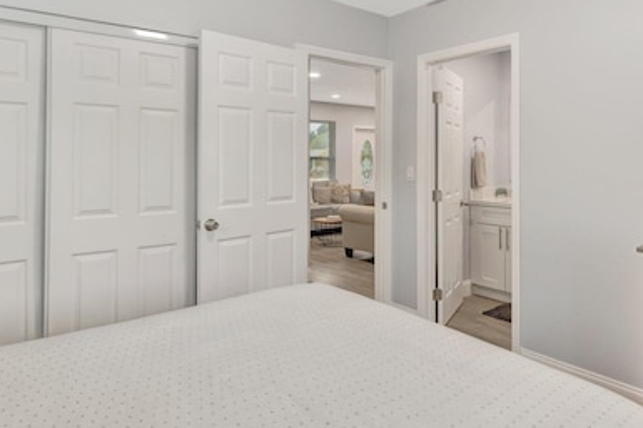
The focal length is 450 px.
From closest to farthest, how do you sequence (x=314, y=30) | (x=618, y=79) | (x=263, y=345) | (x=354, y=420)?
(x=354, y=420) < (x=263, y=345) < (x=618, y=79) < (x=314, y=30)

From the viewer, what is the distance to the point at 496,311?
3.96 metres

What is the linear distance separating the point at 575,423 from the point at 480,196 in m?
3.64

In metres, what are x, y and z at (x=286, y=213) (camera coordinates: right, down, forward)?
(-0.22, -0.02, 3.11)

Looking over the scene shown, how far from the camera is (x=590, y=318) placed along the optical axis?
255 centimetres

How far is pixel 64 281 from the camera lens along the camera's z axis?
2.49 meters

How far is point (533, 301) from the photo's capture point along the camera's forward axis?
2.85m

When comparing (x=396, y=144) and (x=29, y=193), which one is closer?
(x=29, y=193)

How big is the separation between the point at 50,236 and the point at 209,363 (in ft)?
4.59

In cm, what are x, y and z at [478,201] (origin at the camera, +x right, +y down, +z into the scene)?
(154, -14, 432)

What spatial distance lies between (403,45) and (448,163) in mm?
1031

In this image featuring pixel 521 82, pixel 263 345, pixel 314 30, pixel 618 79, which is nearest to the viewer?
pixel 263 345

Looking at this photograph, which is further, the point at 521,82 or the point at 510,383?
the point at 521,82

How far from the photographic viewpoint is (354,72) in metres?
6.16

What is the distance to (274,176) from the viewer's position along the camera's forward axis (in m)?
3.03

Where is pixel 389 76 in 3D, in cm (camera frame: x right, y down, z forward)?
(59, -117, 370)

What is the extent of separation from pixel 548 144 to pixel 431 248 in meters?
1.25

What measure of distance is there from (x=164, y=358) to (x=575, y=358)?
7.58 ft

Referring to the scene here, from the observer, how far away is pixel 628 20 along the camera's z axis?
7.37ft

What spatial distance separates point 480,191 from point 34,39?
386cm

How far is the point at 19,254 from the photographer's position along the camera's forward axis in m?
2.41

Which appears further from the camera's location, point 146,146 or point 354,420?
point 146,146

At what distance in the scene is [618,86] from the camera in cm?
232
